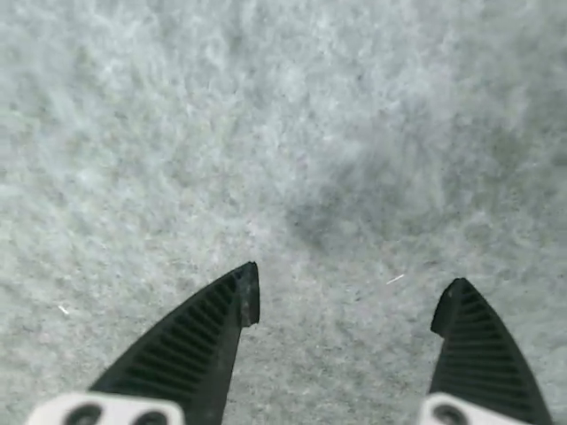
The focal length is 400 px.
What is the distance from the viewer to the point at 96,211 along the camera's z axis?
0.459 ft

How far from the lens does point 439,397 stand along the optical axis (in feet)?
0.25

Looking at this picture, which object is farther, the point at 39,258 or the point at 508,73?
the point at 39,258

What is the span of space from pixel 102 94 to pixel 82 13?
0.02 metres

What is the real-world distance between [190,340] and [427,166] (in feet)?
0.29

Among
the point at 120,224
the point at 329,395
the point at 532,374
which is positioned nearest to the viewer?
the point at 532,374

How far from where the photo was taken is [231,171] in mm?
133

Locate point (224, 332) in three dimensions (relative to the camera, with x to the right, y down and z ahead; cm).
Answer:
(-1.4, 3.1, 10.0)

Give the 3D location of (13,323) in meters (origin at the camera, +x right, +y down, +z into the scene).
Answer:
(-0.108, 0.047, 0.163)

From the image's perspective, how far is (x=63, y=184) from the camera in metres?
0.14

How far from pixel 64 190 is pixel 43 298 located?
4.9 cm

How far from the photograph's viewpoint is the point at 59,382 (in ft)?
0.58

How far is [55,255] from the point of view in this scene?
0.486 ft

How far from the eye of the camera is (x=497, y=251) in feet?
0.47

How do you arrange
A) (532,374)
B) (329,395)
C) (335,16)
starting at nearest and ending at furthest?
(532,374), (335,16), (329,395)

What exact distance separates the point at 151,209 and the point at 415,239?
0.09 meters

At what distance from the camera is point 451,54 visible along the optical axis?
0.379 ft

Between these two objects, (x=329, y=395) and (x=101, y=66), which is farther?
(x=329, y=395)

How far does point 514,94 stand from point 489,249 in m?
0.05

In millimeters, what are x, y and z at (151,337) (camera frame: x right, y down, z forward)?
(-29, 30, 92)

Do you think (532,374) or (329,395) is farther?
(329,395)

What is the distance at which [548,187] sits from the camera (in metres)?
0.13

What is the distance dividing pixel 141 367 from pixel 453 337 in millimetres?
71
